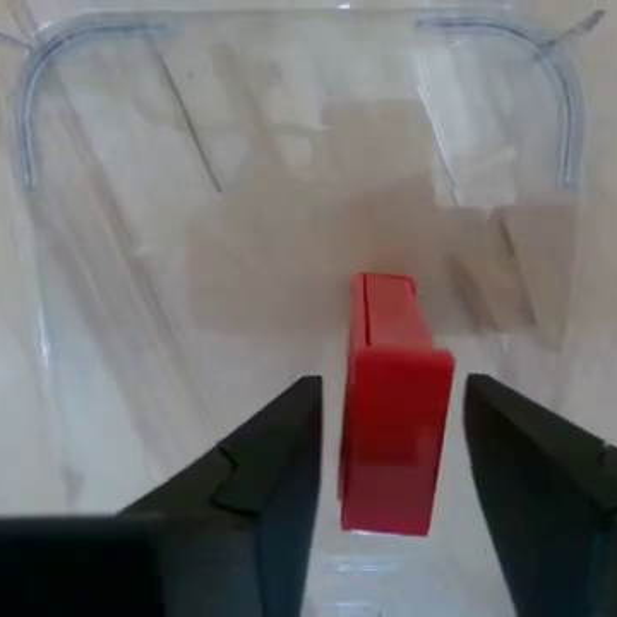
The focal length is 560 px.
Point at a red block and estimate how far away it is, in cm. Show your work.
Position in the image: (396, 369)
Edges: (344, 399), (447, 409)
Size in the image = √((447 − 344)² + (409 − 399)²) = 103 px
True size ≈ 1.7 cm
Distance from the camera = focal length × true size ÷ size in the image = 560 × 1.7 ÷ 103 = 9.2 cm
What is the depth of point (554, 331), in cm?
15.6
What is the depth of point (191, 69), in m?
0.14
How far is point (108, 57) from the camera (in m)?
0.14
